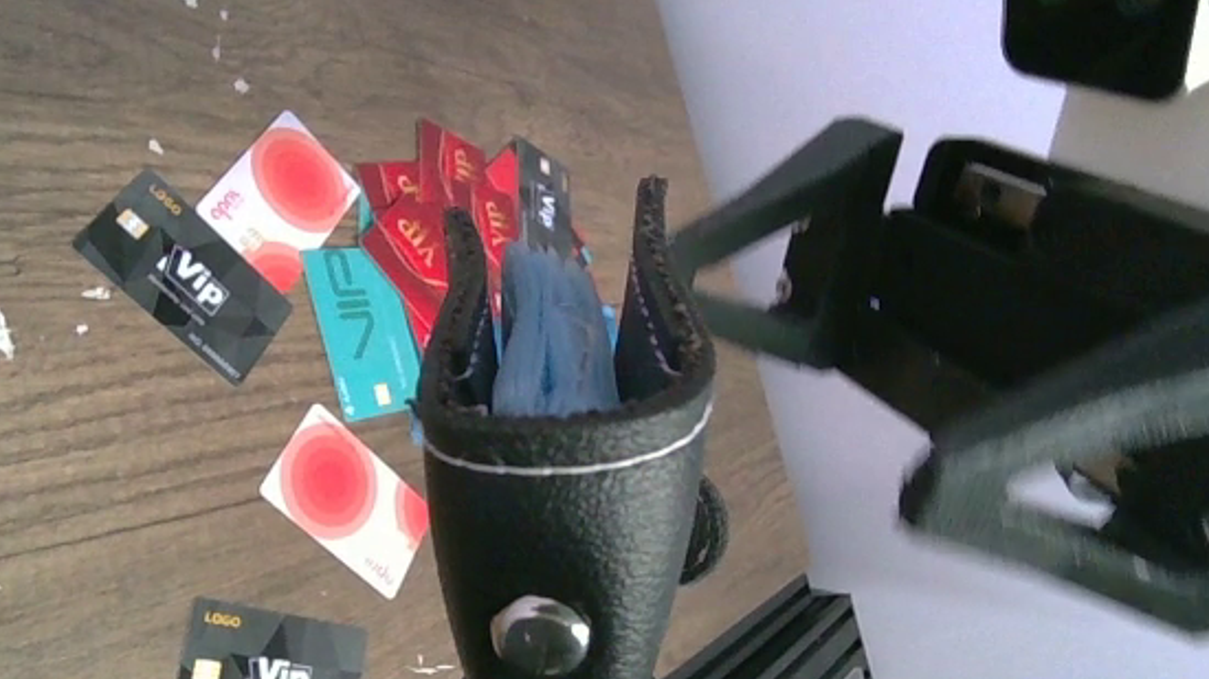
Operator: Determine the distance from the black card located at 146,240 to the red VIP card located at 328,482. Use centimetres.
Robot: The distance is about 13.0 centimeters.
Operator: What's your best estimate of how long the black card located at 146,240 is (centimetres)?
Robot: 8.4 centimeters end to end.
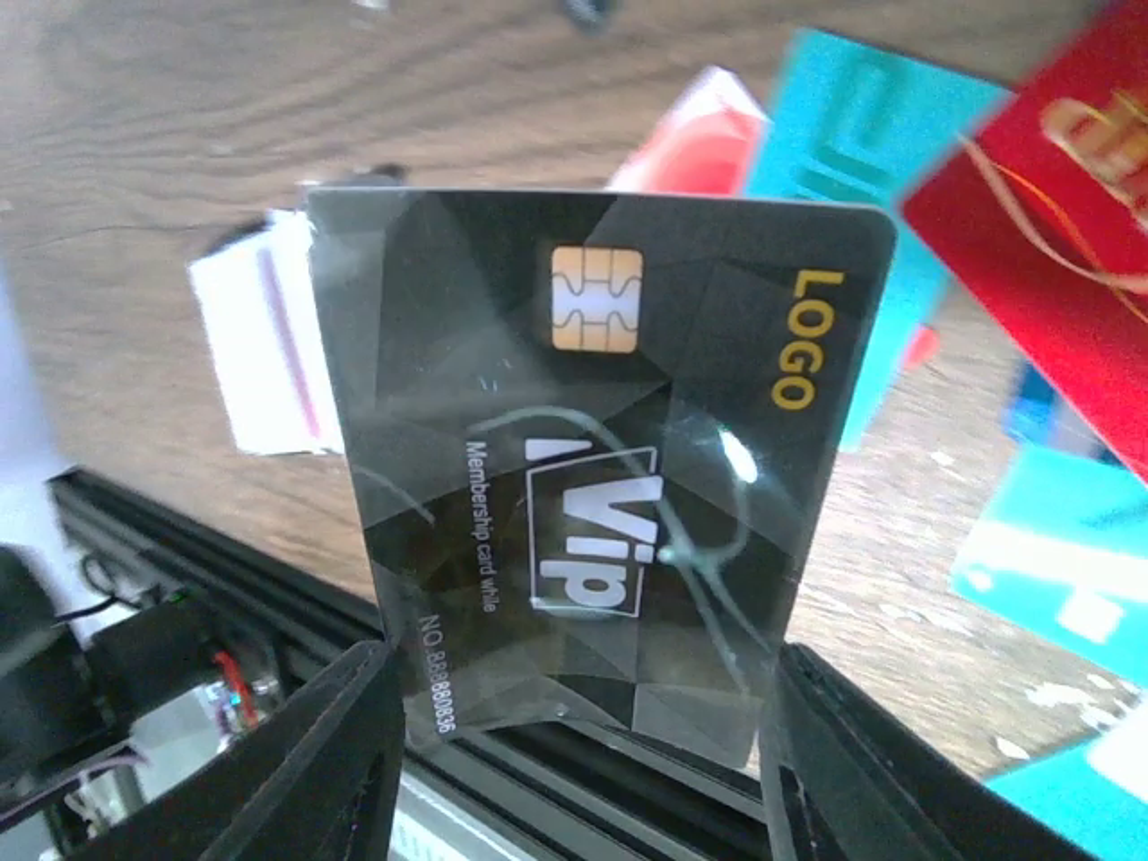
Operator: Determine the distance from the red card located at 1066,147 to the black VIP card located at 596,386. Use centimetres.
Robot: The distance is about 12.2 centimeters.
